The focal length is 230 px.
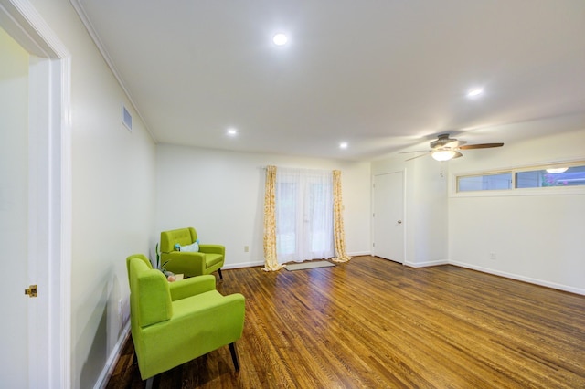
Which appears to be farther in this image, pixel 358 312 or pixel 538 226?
pixel 538 226

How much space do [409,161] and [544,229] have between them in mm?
2374

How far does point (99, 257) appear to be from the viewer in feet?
5.52

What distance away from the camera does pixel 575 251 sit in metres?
3.54

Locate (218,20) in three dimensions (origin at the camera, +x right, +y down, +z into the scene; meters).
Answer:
(-0.44, -1.02, 1.37)

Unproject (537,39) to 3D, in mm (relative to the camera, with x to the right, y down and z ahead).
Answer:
(1567, -989, 1496)

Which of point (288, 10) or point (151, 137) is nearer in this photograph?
point (288, 10)

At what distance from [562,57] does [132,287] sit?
3.54 metres

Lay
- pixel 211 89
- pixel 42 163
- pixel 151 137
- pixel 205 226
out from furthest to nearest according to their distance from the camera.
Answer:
pixel 205 226 → pixel 151 137 → pixel 211 89 → pixel 42 163

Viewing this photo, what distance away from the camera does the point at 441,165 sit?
5.18 m

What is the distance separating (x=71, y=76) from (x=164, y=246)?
284cm

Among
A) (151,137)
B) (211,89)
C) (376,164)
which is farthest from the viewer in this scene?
(376,164)

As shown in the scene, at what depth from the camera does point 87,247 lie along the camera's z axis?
147 centimetres

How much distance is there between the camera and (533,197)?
396 cm

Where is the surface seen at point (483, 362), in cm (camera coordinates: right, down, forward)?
(164, 146, 202)

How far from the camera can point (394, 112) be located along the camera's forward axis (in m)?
2.71

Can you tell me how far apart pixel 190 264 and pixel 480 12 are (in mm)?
3951

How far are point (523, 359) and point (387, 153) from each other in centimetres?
373

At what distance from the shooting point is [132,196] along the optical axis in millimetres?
2516

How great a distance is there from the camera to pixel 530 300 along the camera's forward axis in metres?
3.28

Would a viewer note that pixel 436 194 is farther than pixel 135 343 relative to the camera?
Yes

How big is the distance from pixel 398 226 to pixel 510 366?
3.42 m

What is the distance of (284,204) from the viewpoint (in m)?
5.09
